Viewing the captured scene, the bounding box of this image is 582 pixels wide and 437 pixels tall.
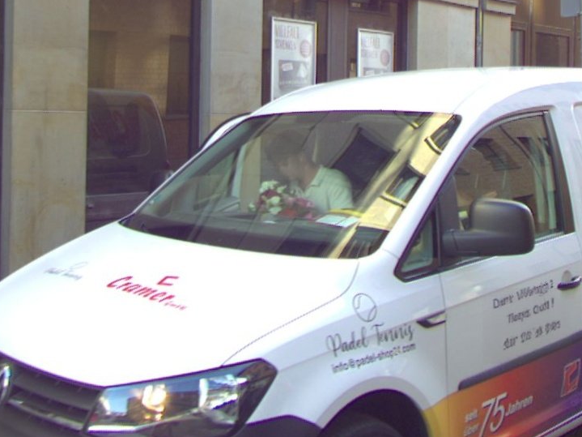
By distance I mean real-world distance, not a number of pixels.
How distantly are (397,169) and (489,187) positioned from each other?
47cm

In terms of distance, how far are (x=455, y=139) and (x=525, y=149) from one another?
762 mm

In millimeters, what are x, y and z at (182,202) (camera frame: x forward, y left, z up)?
(3967, 538, 77)

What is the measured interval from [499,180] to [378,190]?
552 mm

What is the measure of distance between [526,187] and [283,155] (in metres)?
1.20

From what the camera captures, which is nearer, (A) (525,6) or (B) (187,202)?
(B) (187,202)

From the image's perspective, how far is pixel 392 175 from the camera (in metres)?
3.82

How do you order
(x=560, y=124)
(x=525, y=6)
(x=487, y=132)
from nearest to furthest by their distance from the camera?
(x=487, y=132)
(x=560, y=124)
(x=525, y=6)

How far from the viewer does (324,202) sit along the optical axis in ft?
13.8

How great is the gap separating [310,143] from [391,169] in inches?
23.1

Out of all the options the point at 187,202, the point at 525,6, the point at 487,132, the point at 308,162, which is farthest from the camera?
the point at 525,6

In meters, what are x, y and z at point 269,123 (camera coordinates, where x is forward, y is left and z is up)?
(4.19, 0.12, 0.48)

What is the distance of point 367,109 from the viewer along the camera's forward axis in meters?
3.52

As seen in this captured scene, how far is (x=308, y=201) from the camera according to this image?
4151mm

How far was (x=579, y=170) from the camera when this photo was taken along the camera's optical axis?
3.67m

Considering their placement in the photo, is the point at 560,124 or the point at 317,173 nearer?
the point at 560,124

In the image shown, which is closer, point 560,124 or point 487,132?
point 487,132

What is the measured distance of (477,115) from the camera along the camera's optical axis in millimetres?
3267

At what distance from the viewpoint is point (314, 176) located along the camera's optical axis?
4.23 m

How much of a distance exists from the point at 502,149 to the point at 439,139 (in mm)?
534

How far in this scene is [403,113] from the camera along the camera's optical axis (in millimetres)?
3489

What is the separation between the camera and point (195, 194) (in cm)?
397

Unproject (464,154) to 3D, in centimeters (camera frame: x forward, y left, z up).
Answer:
(312, -66, 24)
